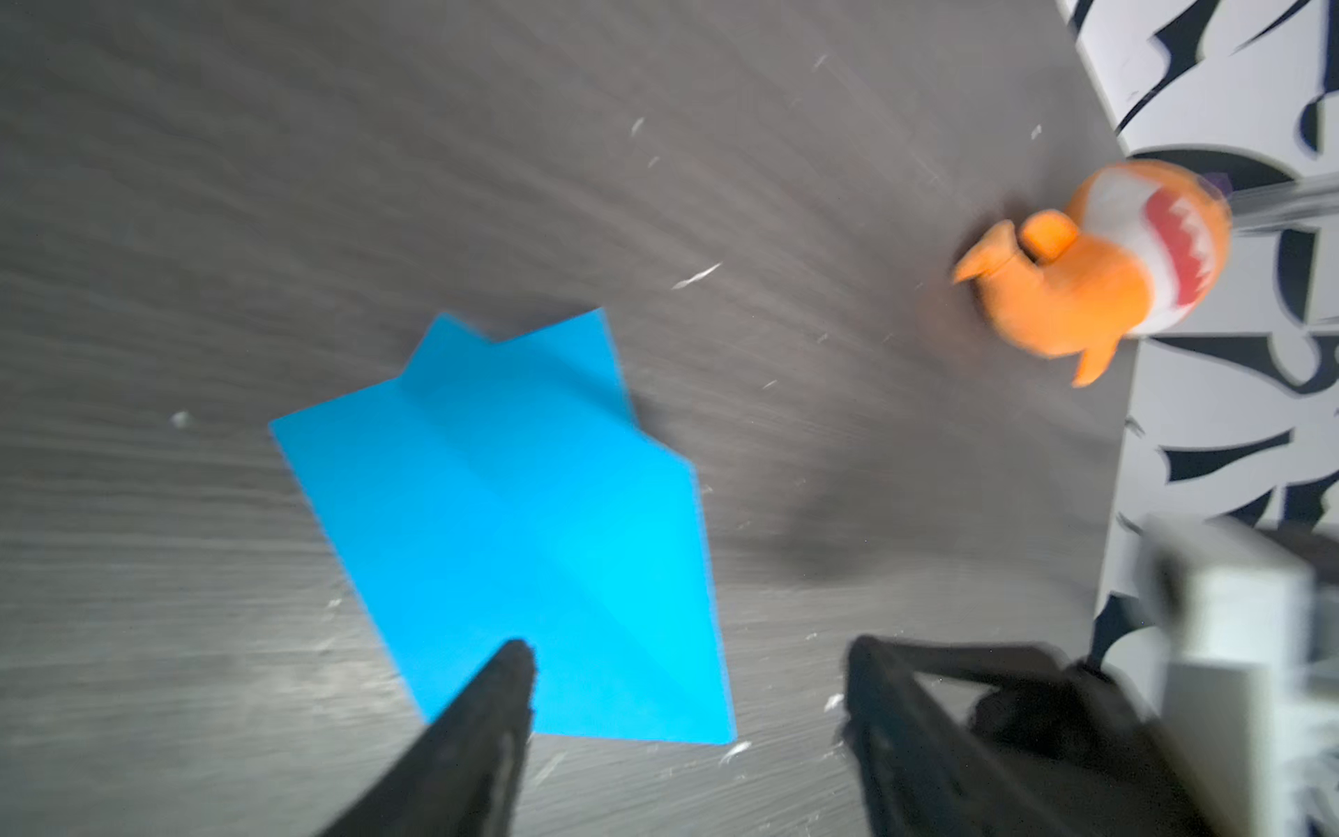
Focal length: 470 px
[request] The orange shark plush — real length?
[A] 18 centimeters [B] 9 centimeters
[reply] [A] 18 centimeters
[request] Camera-to-orange shark plush range?
[A] 63 centimeters [B] 252 centimeters [C] 32 centimeters [D] 126 centimeters
[reply] [C] 32 centimeters
